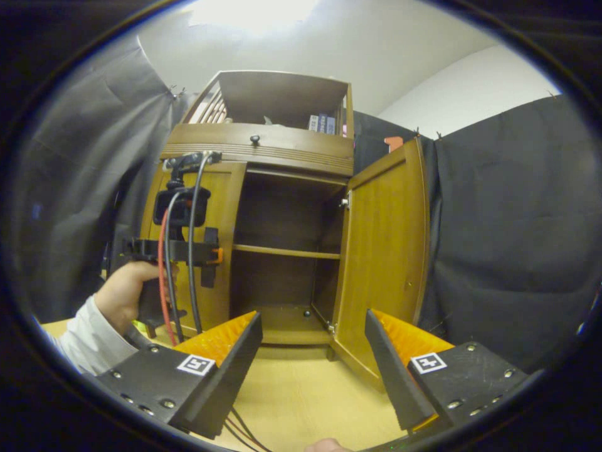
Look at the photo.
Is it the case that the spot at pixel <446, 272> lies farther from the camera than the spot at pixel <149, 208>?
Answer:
yes
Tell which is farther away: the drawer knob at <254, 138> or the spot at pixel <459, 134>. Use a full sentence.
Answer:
Depth comparison of the drawer knob at <254, 138> and the spot at pixel <459, 134>: the farther is the spot at pixel <459, 134>.
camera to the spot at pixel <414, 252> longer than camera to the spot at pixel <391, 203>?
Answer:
no
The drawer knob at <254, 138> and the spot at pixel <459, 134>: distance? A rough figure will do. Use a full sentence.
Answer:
The real-world distance between the drawer knob at <254, 138> and the spot at pixel <459, 134> is approximately 151 centimeters.
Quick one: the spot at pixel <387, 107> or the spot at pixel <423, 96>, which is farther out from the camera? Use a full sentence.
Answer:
As for the spot at pixel <423, 96> and the spot at pixel <387, 107>, the farther away is the spot at pixel <387, 107>.
